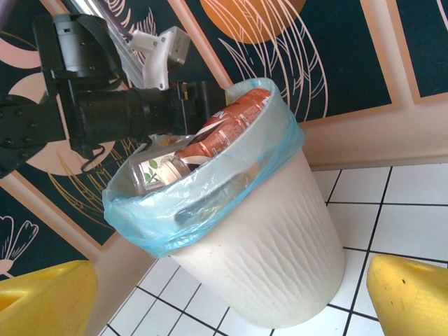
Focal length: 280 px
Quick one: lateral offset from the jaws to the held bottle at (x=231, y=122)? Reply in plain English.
Compared with the fingertips, the held bottle at (x=231, y=122) sits off to the side by 0.5cm right.

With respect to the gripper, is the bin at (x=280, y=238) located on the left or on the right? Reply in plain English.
The side of the gripper that the bin at (x=280, y=238) is on is the right.

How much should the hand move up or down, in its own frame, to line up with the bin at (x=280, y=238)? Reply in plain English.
The TCP, moving up or down in the tool frame to center on the bin at (x=280, y=238), needs to go 13.8cm down.

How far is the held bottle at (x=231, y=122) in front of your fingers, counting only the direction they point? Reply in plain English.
Measured along the approach axis, the fingertips are short of the held bottle at (x=231, y=122) by 23.2cm.

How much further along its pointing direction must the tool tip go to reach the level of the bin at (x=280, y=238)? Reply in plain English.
Only counting the approach direction, the bin at (x=280, y=238) is forward of the fingertip plane by 18.1cm.

